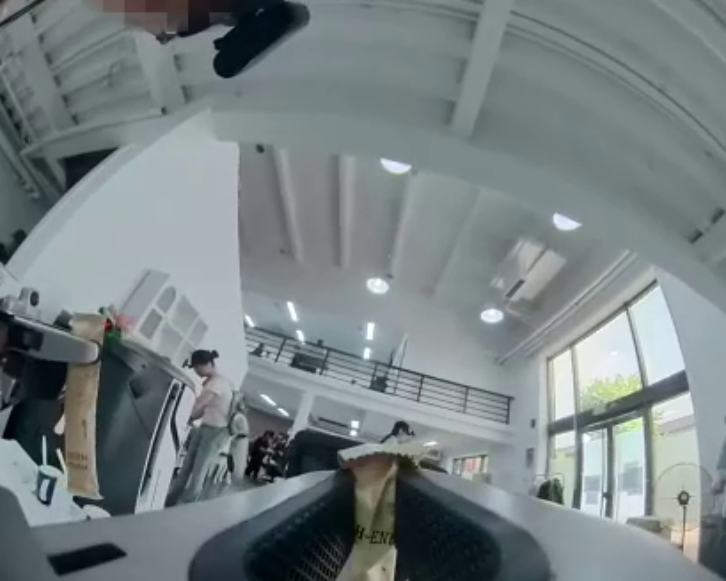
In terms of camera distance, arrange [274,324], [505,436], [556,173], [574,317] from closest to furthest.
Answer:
[556,173] → [574,317] → [505,436] → [274,324]

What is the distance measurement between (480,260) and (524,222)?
137.6 cm

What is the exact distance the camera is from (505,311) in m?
5.96

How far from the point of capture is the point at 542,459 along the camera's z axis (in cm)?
417.0

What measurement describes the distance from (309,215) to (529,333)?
240.32 inches

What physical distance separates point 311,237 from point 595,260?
6387 mm

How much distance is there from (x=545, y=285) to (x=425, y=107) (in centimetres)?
526.5

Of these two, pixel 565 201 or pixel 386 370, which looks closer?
pixel 565 201

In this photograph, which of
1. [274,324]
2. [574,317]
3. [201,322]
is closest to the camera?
[201,322]

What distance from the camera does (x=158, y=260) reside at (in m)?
2.23

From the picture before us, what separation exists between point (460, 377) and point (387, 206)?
4549mm

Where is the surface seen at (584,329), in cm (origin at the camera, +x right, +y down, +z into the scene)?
(458.0, 64.2, 453.0)

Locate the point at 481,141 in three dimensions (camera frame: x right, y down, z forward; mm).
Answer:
(591, -780, 1254)

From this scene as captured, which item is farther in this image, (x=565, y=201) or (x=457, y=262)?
(x=457, y=262)

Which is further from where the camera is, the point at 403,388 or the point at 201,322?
the point at 403,388

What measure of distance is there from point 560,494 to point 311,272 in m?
7.65

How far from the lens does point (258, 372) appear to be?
6.02m

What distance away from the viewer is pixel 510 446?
5.22 metres

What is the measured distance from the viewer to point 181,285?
2.47 m

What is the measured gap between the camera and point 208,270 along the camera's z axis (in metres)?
3.04

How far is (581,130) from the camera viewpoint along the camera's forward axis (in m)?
1.12

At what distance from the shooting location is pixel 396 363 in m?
6.56

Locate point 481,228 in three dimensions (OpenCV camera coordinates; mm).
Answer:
(2441, -1345, 5329)
